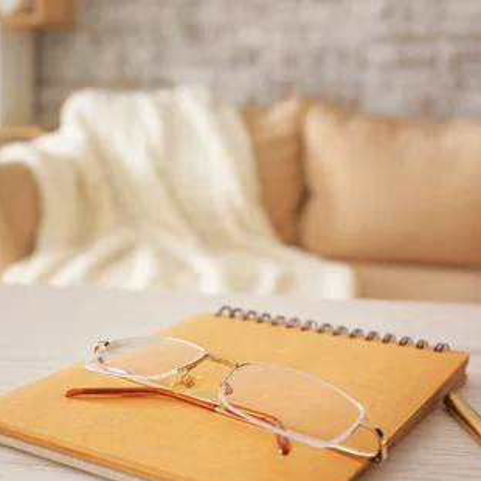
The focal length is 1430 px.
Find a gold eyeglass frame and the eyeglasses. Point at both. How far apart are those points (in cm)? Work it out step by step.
Gold eyeglass frame: at (224, 408), depth: about 60.2 cm
Eyeglasses: at (238, 391), depth: about 61.8 cm
Offset in the image plane: about 1.0 cm
Depth offset = 61.8 - 60.2 = 1.6 cm
Total distance = sqrt(offset in the image plane^2 + depth offset^2) = sqrt(1.0^2 + 1.6^2) = 1.9 cm
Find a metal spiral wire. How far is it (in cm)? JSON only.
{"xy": [325, 328], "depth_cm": 73.1}
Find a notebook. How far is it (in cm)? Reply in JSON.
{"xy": [214, 438], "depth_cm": 57.8}
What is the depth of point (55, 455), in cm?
57.7
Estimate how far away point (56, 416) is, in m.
0.602
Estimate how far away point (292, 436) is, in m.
0.566
